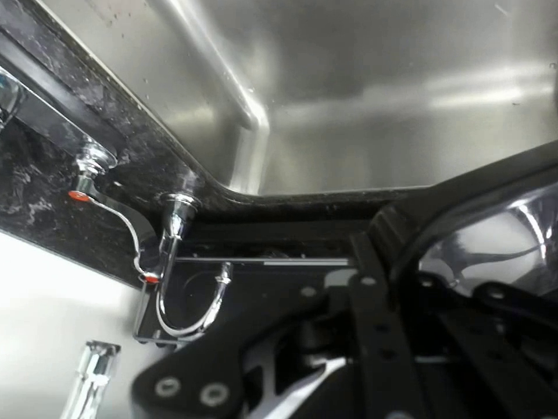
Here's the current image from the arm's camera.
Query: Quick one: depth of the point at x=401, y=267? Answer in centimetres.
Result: 13.3 centimetres
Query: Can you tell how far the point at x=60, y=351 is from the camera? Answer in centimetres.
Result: 47.0 centimetres
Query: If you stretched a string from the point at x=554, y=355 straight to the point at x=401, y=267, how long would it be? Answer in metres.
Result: 0.046 metres
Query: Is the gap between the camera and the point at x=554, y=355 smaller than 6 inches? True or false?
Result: true
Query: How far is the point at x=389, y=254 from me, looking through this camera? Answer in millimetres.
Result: 142 millimetres
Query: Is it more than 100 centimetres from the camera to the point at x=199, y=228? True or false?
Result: false
